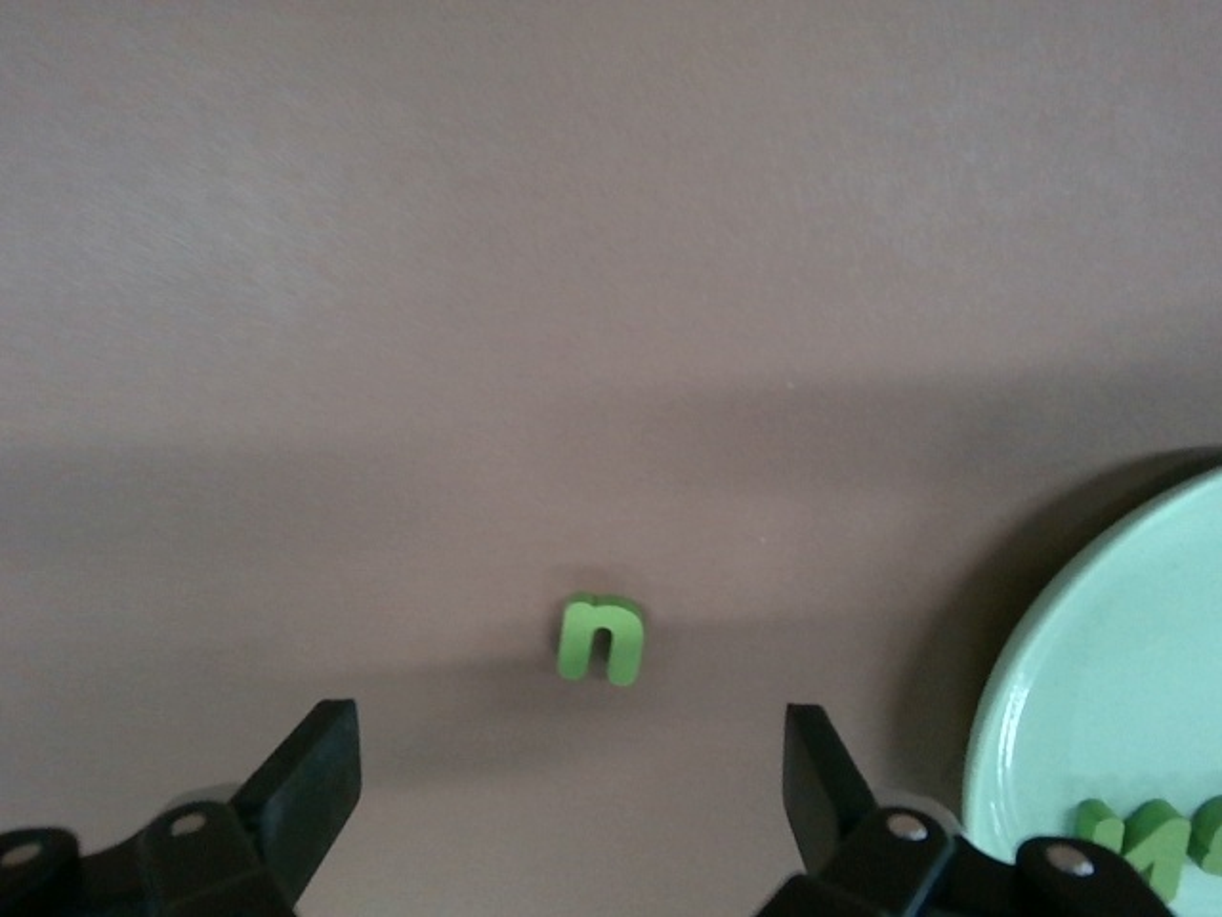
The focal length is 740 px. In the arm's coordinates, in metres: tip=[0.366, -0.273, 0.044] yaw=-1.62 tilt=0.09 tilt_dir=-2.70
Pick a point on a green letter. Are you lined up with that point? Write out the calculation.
Green letter: at (587, 612)
Where the gripper would land: (574, 658)
Error right in the image ≈ 0.004 m
Error up in the image ≈ 0.014 m
Image right, in the arm's axes = (cos(yaw), sin(yaw)) = (cos(-1.62), sin(-1.62)) = (-0.049, -0.999)
Image up, in the arm's axes = (-sin(yaw), cos(yaw)) = (0.999, -0.049)
Move = error right * image right + error up * image up = 0.004 * (-0.049, -0.999) + 0.014 * (0.999, -0.049) = (0.014, -0.005) m
Target = tip + move = (0.366, -0.273) + (0.014, -0.005) = (0.380, -0.278) m
Distance to move = sqrt(0.014^2 + (-0.005)^2) = 0.015 m
Lined up (within 0.02 m)? 0.015 < 0.02, so yes
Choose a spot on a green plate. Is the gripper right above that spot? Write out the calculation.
Green plate: at (1100, 705)
Where the gripper would land: (574, 658)
Error right in the image ≈ 0.161 m
Error up in the image ≈ -0.024 m
Image right, in the arm's axes = (cos(yaw), sin(yaw)) = (cos(-1.62), sin(-1.62)) = (-0.049, -0.999)
Image up, in the arm's axes = (-sin(yaw), cos(yaw)) = (0.999, -0.049)
Move = error right * image right + error up * image up = 0.161 * (-0.049, -0.999) + (-0.024) * (0.999, -0.049) = (-0.032, -0.160) m
Target = tip + move = (0.366, -0.273) + (-0.032, -0.160) = (0.334, -0.433) m
Distance to move = sqrt((-0.032)^2 + (-0.160)^2) = 0.163 m
Lined up (within 0.02 m)? 0.163 >= 0.02, so no
